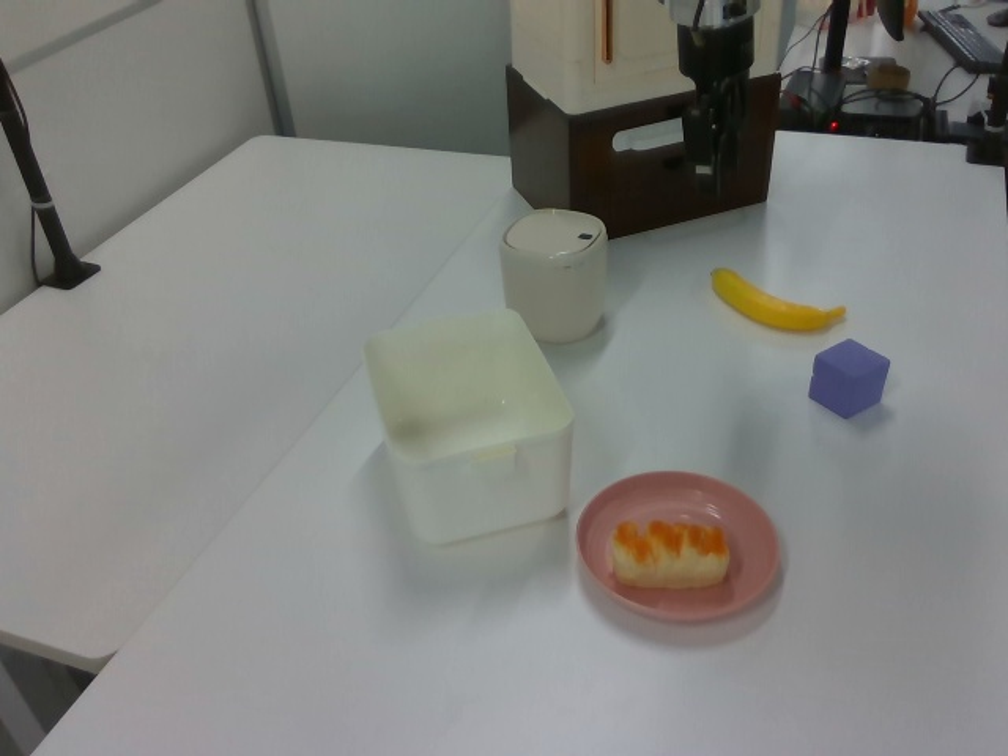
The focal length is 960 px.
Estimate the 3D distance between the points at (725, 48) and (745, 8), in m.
0.04
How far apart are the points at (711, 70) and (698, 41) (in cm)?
3.0
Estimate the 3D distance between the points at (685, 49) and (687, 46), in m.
0.004
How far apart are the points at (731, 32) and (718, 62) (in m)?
0.03
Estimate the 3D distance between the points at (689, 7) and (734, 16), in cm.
4.4
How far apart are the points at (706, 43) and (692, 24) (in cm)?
2.3
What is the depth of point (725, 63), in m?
0.95
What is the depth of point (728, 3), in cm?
90.6
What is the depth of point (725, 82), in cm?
98.9
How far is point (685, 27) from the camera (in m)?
0.96
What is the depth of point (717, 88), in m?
0.97
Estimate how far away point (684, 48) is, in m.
0.96
